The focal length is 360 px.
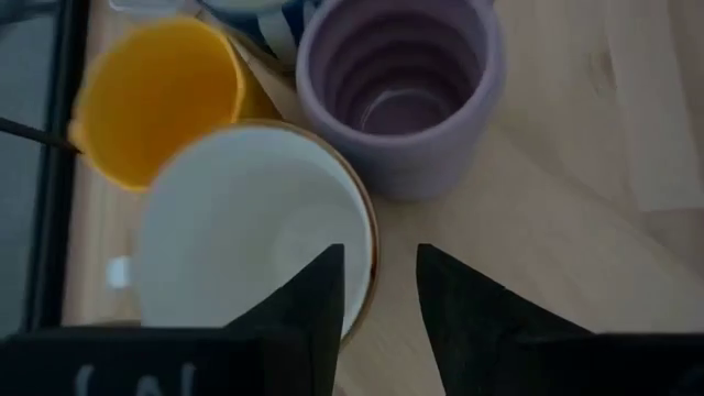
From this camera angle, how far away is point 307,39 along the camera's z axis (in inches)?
5.73

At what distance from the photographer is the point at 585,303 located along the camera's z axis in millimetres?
202

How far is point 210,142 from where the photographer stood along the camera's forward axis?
133 millimetres

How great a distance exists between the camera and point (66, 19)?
0.352m

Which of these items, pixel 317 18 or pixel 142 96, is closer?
pixel 317 18

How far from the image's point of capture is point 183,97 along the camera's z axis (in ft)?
0.628

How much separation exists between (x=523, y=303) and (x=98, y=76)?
0.648 feet

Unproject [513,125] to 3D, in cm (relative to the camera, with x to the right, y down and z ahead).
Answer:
(12.1, -5.7, 27.0)

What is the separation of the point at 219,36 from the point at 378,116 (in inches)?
4.36

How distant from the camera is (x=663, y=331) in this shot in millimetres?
194

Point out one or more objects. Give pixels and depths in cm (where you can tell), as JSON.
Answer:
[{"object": "purple mug", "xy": [398, 89], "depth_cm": 22.7}, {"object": "white mug", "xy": [253, 230]}]

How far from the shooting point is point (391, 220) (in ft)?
0.749

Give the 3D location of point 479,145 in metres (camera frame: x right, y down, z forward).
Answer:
(0.080, -0.036, 0.229)

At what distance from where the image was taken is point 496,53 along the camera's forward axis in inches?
5.46

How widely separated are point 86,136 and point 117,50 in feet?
0.142

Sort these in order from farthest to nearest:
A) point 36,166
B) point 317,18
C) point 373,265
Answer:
point 36,166 → point 317,18 → point 373,265

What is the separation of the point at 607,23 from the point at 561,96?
69 mm

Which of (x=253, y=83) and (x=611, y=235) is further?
(x=611, y=235)
